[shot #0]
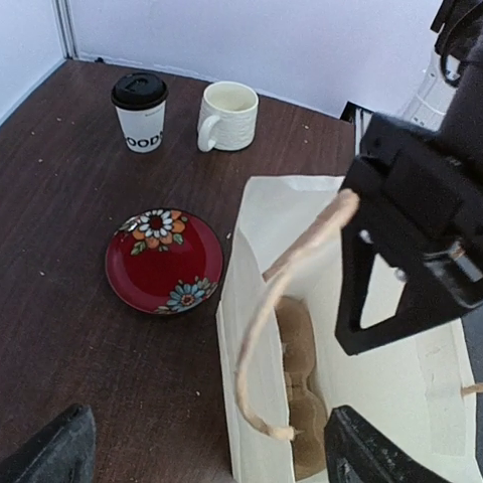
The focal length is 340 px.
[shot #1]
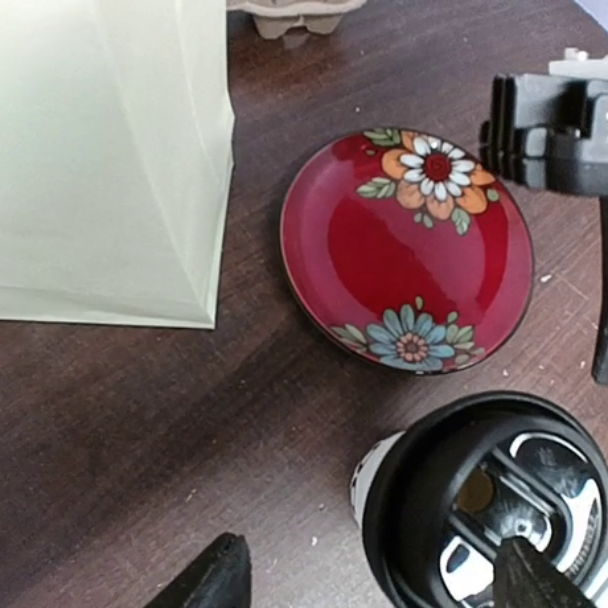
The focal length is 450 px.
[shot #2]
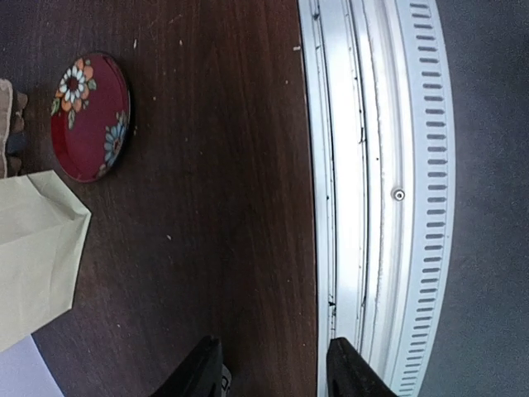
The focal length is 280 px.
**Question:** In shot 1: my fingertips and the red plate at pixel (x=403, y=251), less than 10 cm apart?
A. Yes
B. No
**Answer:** B

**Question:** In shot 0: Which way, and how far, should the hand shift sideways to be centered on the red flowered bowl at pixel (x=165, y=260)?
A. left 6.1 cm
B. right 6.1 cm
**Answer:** A

